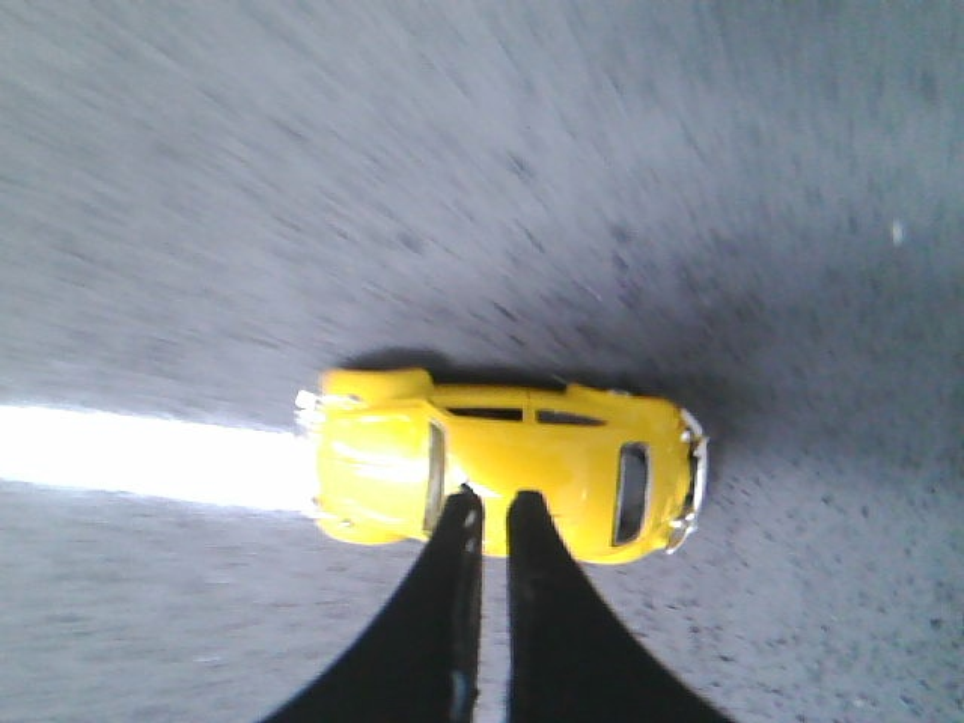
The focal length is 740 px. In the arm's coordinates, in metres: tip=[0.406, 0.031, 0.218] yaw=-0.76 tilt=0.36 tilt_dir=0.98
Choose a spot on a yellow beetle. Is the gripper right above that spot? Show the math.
Yellow beetle: at (613, 460)
Where the gripper would land: (506, 469)
Error right in the picture ≈ 0.027 m
Error up in the picture ≈ 0.002 m
Picture right, in the arm's axes = (cos(yaw), sin(yaw)) = (cos(-0.76), sin(-0.76)) = (0.725, -0.689)
Picture up, in the arm's axes = (-sin(yaw), cos(yaw)) = (0.689, 0.725)
Move = error right × picture right + error up × picture up = 0.027 × (0.725, -0.689) + 0.002 × (0.689, 0.725) = (0.021, -0.017) m
Target = tip + move = (0.406, 0.031) + (0.021, -0.017) = (0.427, 0.014) m
Distance to move = √(0.021² + (-0.017)²) = 0.027 m
Lined up (within 0.02 m)? 0.027 ≥ 0.02, so no
